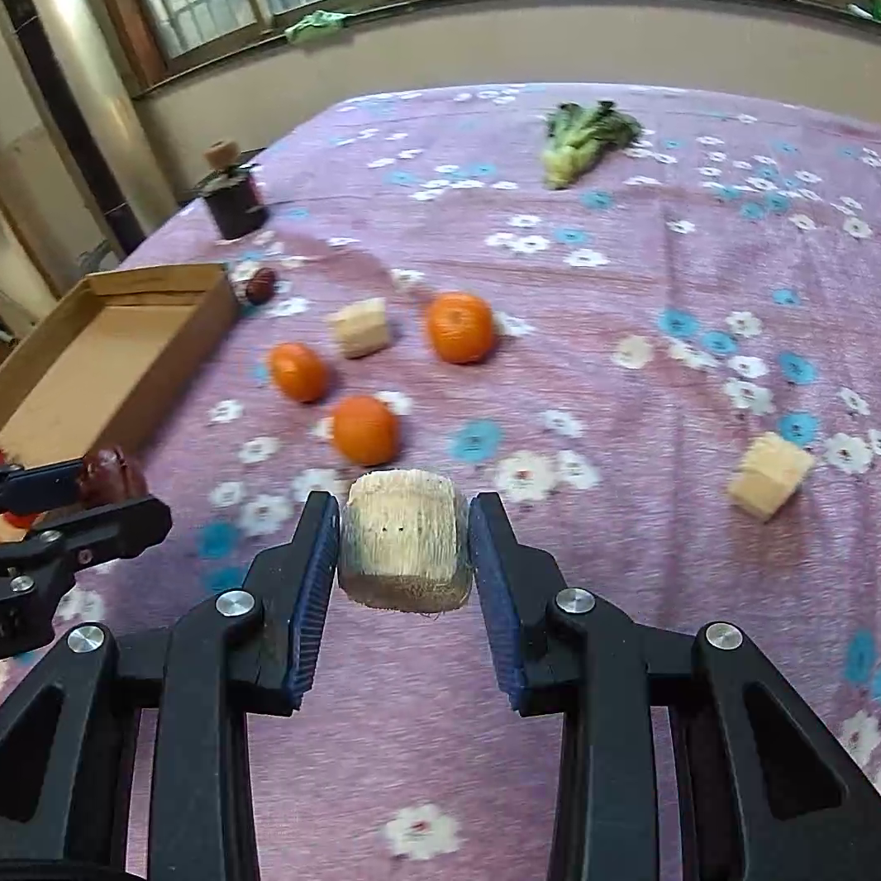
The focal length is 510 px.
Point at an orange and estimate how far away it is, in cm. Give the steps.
Pixel: (462, 334)
Endpoints: (460, 292), (460, 363)
Size in pixels = 363 - 292 = 71 px
True size: about 3.6 cm
Distance from the camera = focal length * true size / size in pixels = 510 * 3.6 / 71 = 25.9 cm
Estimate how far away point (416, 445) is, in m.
0.239
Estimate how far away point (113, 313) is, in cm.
42.7
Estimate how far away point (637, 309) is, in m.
0.260
